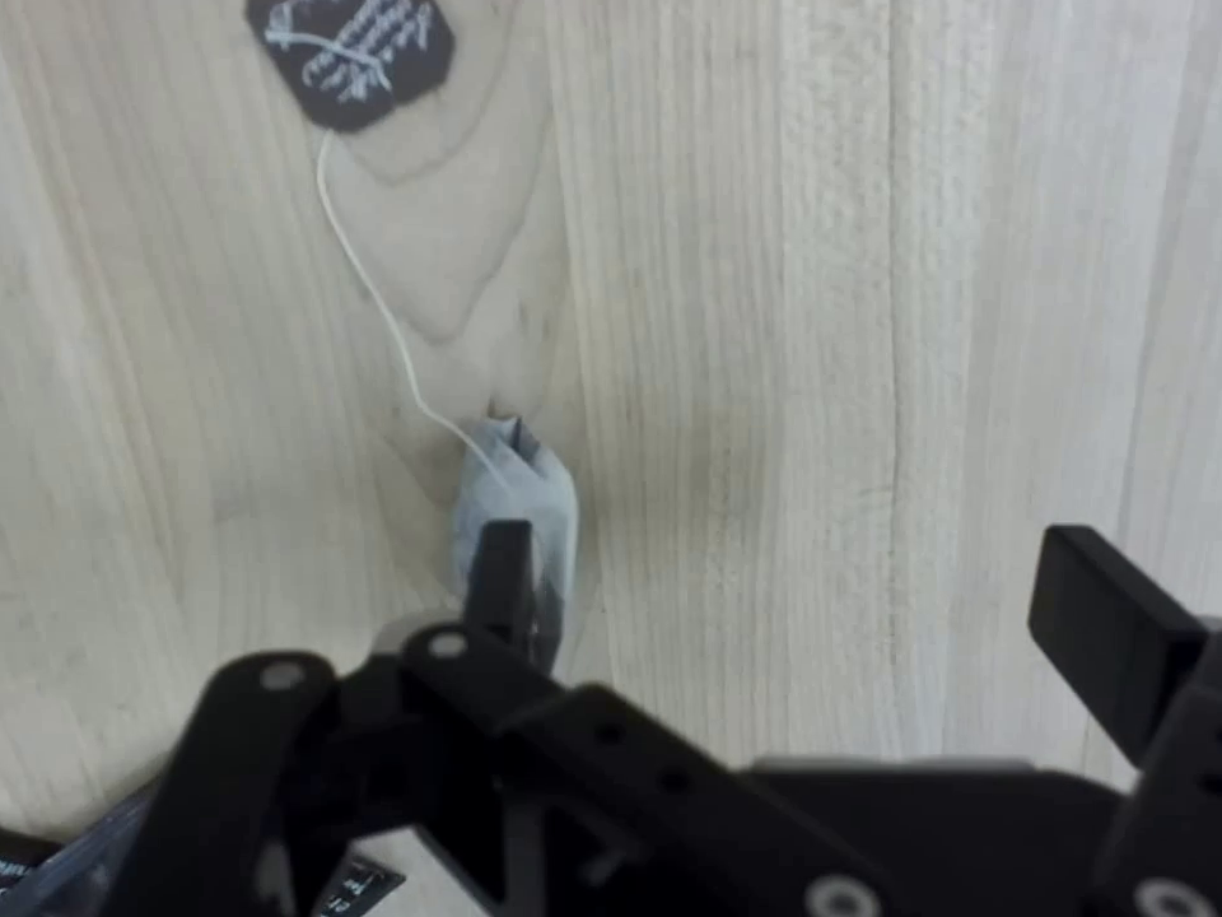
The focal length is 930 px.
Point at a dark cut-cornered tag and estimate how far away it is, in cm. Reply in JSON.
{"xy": [358, 60], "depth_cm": 15.4}
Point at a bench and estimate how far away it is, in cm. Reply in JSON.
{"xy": [872, 333], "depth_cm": 19.3}
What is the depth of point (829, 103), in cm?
17.3
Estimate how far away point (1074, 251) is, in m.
0.195
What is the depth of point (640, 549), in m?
0.201
